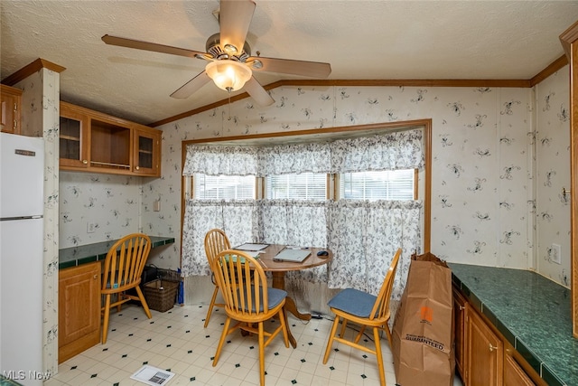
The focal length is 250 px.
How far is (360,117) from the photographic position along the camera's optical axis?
7.90ft

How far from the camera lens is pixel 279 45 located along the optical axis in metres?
1.80

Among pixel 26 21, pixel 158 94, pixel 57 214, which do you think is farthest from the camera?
pixel 158 94

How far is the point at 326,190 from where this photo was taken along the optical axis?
9.16 feet

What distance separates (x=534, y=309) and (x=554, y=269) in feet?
2.13

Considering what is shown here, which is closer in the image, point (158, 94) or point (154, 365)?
point (154, 365)

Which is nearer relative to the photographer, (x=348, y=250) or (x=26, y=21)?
(x=26, y=21)

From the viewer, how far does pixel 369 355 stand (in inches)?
83.6

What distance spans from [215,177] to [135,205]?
1.21m

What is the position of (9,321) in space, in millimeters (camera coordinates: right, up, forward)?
(-1755, -805, 1567)

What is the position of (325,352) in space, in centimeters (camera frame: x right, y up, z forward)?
(31, -133, 208)

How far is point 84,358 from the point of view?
2090 mm

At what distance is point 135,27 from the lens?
1.57m

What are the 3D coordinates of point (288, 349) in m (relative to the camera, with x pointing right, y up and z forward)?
(0.00, -1.39, 2.21)

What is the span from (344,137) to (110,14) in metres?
2.08

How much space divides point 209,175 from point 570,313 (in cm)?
315

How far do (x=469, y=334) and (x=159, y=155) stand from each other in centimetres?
358

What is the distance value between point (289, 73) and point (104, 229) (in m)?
2.91

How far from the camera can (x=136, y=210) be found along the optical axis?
3.36 meters

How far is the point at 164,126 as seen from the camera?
327cm

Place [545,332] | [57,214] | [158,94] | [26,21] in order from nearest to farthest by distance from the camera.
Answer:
[545,332] → [26,21] → [57,214] → [158,94]

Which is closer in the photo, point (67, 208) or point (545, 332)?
point (545, 332)

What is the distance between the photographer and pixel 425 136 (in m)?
2.22
